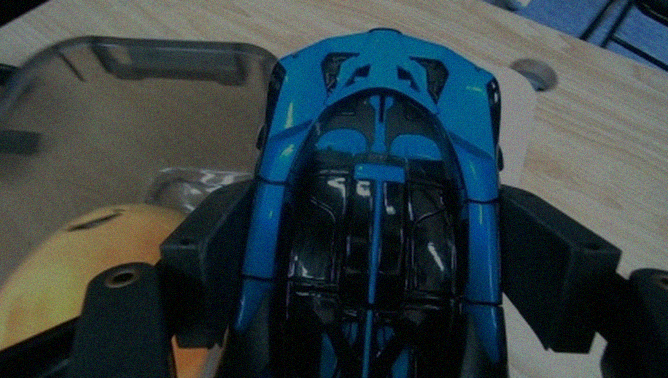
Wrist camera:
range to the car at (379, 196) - 84 mm
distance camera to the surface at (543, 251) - 72 mm
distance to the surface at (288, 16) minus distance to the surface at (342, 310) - 341 mm
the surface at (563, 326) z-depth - 69 mm
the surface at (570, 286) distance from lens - 66 mm
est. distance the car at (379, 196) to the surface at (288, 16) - 403 mm
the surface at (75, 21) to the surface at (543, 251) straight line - 551 mm
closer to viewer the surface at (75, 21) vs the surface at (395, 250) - The surface at (395, 250)
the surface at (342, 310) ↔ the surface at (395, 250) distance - 18 mm
